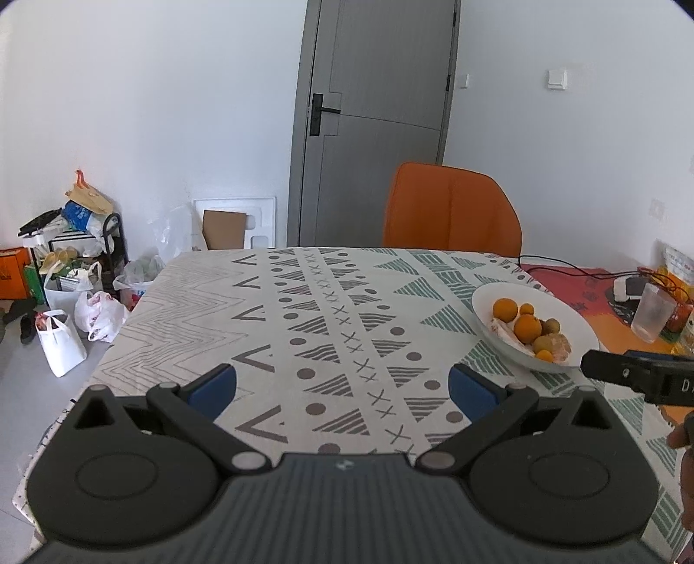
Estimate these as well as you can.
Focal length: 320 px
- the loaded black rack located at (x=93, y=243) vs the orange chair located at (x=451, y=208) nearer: the orange chair
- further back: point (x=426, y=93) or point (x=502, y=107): point (x=426, y=93)
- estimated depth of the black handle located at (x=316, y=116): 1.51 m
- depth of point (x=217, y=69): 1.27 m
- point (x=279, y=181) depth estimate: 1.65 m
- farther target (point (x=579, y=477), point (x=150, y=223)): point (x=150, y=223)
